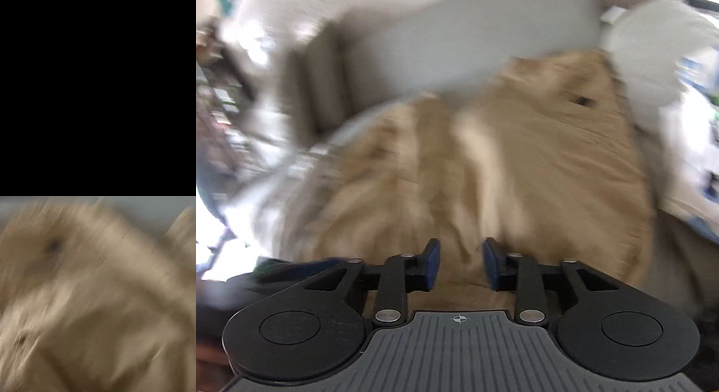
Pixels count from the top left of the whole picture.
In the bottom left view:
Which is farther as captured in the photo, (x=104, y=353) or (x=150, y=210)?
(x=150, y=210)

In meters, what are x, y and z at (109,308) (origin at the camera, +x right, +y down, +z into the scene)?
(0.009, 0.011, 0.178)

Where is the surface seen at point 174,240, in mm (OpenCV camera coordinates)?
(105, -80, 328)

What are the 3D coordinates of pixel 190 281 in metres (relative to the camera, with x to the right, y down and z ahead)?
(0.097, -0.015, 0.241)

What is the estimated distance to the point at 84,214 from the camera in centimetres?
39.8

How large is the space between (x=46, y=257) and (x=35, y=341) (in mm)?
147

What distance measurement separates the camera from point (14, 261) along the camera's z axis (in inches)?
10.00

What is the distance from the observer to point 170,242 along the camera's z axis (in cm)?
32.5

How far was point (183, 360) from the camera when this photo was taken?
14.2 centimetres

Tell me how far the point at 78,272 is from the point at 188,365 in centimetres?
14.7

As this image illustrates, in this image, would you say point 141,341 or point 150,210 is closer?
point 141,341

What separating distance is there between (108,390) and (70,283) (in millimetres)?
109

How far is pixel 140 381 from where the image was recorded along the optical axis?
0.13 meters

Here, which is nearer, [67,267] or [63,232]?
[67,267]

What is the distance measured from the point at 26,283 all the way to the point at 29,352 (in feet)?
0.32

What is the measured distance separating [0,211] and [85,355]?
16.26 inches

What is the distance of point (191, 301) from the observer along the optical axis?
0.677 feet

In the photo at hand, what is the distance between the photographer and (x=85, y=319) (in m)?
0.16

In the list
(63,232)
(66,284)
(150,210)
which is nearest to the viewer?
(66,284)

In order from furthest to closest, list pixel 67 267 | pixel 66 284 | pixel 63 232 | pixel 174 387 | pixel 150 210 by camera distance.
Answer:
pixel 150 210 > pixel 63 232 > pixel 67 267 > pixel 66 284 > pixel 174 387

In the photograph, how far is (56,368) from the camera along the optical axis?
13.9cm

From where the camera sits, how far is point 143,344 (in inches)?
5.84
